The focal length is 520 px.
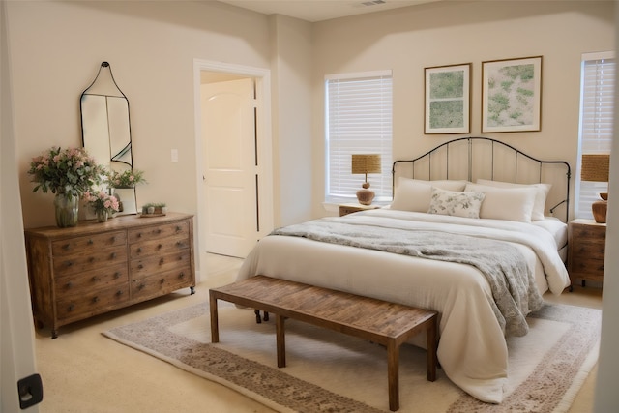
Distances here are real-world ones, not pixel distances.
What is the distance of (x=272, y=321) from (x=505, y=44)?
11.0ft

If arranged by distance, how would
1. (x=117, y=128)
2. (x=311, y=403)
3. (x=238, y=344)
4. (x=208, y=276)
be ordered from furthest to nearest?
(x=208, y=276), (x=117, y=128), (x=238, y=344), (x=311, y=403)

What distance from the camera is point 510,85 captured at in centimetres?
488

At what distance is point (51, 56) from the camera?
386 centimetres

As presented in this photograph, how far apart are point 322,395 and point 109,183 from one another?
8.36 ft

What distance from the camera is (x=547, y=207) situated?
4.79m

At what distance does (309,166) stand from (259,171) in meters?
0.72

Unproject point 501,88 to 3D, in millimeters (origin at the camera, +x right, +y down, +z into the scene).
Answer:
(1826, -1122, 4926)

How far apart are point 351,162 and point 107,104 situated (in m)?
2.73

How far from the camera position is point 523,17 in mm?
4742

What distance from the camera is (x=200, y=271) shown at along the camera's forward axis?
508 cm

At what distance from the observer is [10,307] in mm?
789

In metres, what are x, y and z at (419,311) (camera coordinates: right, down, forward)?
(0.62, 0.59, 2.91)

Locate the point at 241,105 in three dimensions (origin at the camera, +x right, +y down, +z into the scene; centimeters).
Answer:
(-77, -114, 586)

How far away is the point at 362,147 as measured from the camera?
595cm

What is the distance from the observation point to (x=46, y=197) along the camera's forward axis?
3.89 meters

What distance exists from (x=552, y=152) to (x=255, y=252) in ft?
9.44

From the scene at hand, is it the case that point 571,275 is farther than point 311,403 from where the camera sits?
Yes

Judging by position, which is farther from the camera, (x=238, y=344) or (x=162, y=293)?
(x=162, y=293)

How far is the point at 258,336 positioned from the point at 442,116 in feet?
9.87

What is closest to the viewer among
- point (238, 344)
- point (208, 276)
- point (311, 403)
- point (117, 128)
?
point (311, 403)

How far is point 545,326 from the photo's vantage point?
11.9 feet

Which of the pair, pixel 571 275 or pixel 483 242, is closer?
pixel 483 242
